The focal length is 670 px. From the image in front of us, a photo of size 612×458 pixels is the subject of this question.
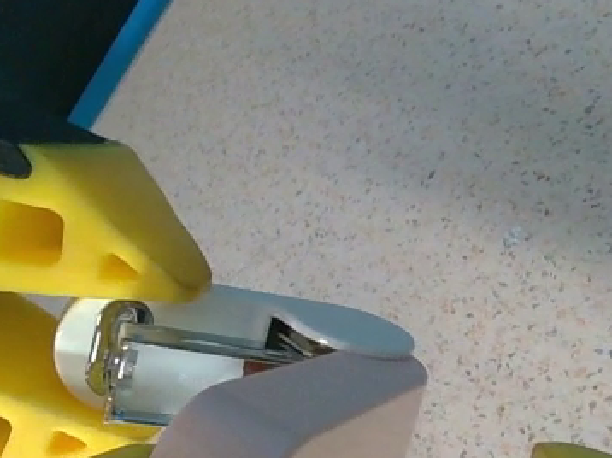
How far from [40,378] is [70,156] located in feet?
0.138

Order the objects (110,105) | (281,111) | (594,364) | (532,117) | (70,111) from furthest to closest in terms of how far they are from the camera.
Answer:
(70,111), (110,105), (281,111), (532,117), (594,364)

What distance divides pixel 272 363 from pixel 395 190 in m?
0.256

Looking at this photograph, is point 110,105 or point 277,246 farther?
point 110,105

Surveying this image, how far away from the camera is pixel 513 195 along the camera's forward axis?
0.317m

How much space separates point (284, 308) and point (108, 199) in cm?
3.8

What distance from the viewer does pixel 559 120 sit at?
316 mm

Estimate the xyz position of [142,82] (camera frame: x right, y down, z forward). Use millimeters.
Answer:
(-149, -134, 619)

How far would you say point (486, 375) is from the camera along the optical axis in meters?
0.289

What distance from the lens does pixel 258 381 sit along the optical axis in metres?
0.096

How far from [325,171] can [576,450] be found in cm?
33.3

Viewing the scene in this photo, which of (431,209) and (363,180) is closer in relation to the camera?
(431,209)

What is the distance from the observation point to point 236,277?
0.423 m

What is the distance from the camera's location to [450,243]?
33.0cm

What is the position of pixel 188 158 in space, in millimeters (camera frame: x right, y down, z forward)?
(-89, -54, 515)

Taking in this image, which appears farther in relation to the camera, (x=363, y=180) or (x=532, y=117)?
(x=363, y=180)

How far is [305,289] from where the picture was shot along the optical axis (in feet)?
1.251

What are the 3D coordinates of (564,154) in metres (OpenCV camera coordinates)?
(0.121, -0.035, 0.307)

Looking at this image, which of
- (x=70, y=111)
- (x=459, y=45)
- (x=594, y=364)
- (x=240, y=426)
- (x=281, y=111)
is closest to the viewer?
(x=240, y=426)

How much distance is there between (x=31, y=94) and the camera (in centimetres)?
69.6

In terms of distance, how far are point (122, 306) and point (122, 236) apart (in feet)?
0.046

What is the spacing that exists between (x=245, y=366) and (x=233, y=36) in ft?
1.535

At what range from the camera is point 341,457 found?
0.095 meters
